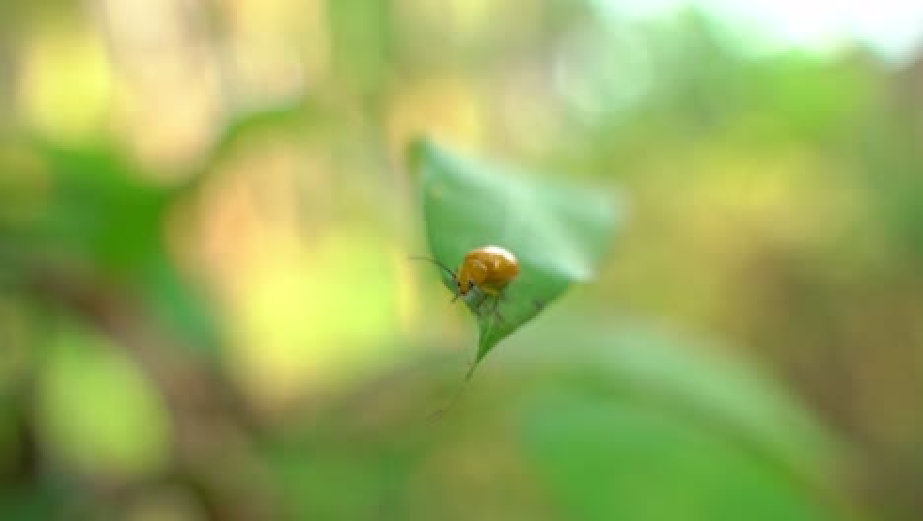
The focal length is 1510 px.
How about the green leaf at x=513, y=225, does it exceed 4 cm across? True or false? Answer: False.
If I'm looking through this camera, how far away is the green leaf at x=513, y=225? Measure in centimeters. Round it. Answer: Close to 16 cm.
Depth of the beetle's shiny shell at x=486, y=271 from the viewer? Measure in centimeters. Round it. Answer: Maybe 15 cm.
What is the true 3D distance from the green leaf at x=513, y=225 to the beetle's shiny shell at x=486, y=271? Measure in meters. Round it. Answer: It's about 0.01 m.
